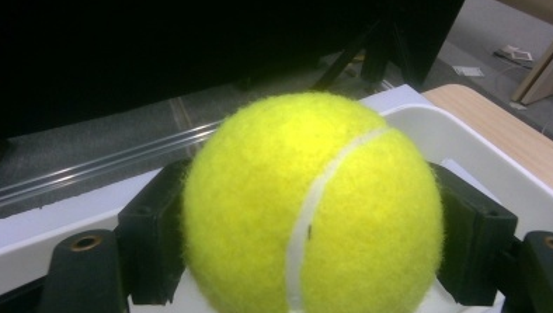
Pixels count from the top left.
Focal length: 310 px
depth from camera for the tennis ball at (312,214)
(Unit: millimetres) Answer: Estimated at 61 millimetres.
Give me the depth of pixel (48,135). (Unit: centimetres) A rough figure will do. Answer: It's about 121 centimetres away.
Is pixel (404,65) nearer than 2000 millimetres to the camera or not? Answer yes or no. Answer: Yes.
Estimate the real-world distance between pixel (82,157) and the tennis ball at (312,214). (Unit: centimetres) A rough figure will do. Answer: Just about 131 centimetres.
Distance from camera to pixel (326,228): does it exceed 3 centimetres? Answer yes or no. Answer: Yes.
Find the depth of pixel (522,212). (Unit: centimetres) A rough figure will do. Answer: 14 centimetres from the camera.
